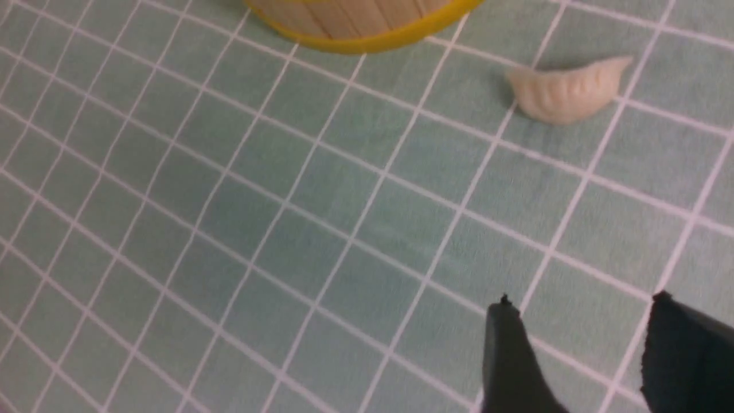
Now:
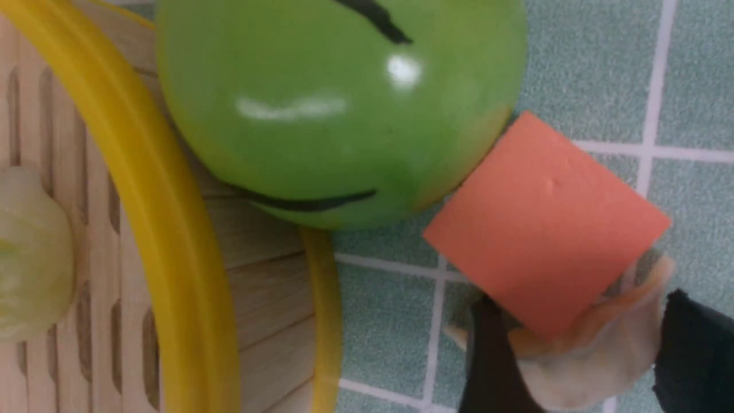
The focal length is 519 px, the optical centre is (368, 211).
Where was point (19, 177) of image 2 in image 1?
out of view
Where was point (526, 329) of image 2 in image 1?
on the gripper
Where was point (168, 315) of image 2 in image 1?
out of view
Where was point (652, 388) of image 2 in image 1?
on the gripper
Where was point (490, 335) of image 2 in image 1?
on the gripper
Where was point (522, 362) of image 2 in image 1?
on the gripper
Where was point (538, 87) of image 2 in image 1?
out of view
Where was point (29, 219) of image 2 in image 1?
out of view
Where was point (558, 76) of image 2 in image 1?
out of view
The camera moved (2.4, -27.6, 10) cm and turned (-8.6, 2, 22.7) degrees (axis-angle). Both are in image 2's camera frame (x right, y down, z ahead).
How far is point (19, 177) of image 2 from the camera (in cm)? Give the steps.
Match in image 1: out of view, so can't triangulate
Estimated depth: about 15.6 cm
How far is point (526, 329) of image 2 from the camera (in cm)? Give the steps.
Match in image 1: it moves with the camera, so can't triangulate
Estimated depth: about 11.4 cm
